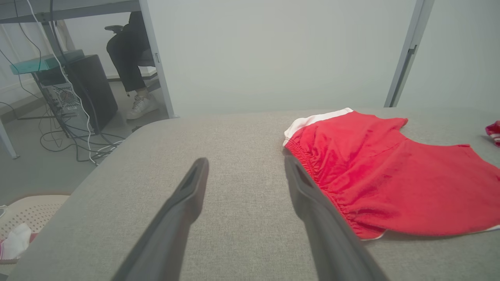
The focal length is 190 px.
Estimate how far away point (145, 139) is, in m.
0.445
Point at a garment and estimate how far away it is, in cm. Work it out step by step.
Location: (129, 43)
Opposite edges: (123, 28), (138, 88)
Size in the image = sqrt((138 - 123)^2 + (88 - 28)^2) = 62 px
Actual size: about 43.3 cm
Depth = focal length * actual size / size in the image = 190 * 43.3 / 62 = 132.7 cm
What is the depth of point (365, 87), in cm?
81.1
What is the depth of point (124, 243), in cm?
23.4
